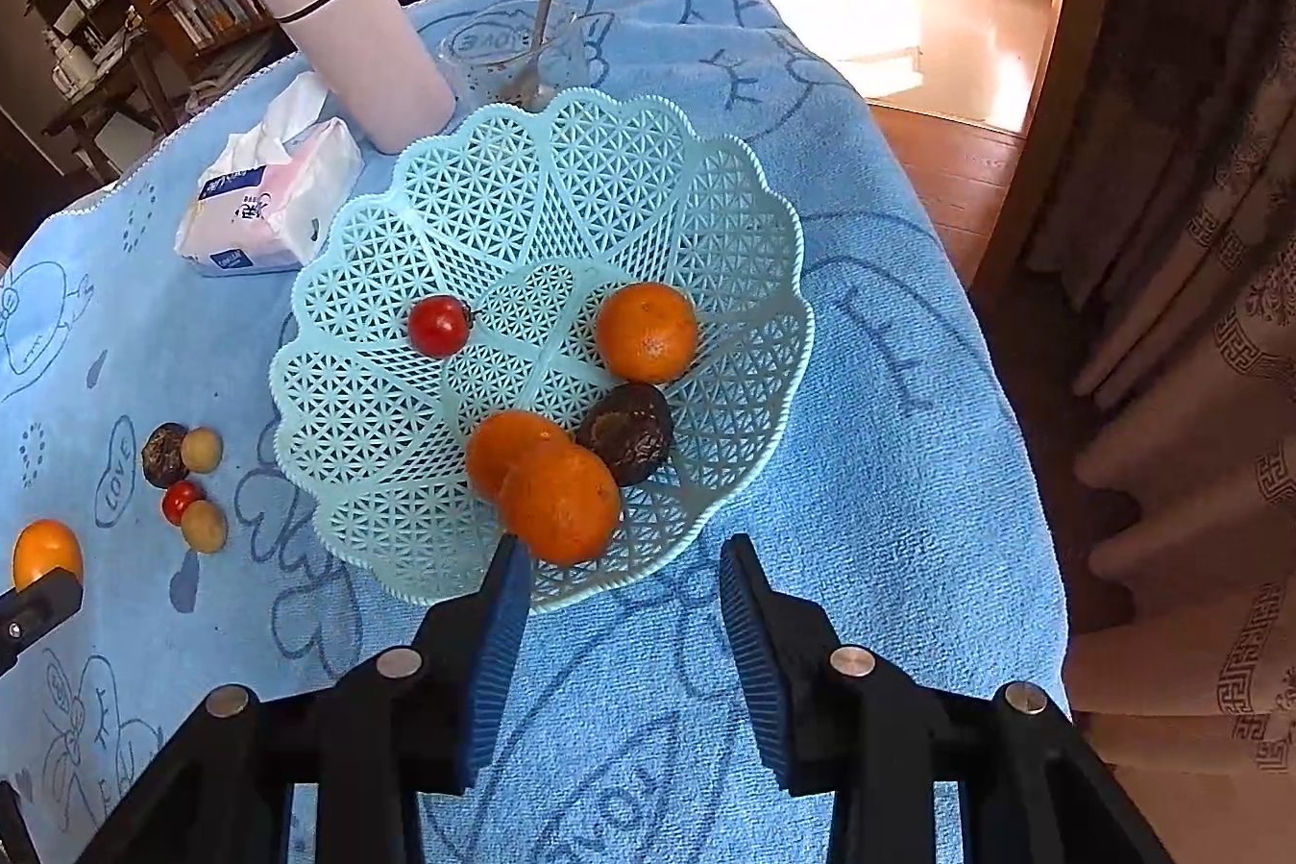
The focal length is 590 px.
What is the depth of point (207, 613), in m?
0.24
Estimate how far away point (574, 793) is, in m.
0.18
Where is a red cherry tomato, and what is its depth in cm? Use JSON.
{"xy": [436, 323], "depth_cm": 24.6}
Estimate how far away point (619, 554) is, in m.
0.18
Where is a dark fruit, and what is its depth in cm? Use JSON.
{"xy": [628, 427], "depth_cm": 20.2}
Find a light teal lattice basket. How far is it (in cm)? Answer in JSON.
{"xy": [522, 214], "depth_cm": 27.0}
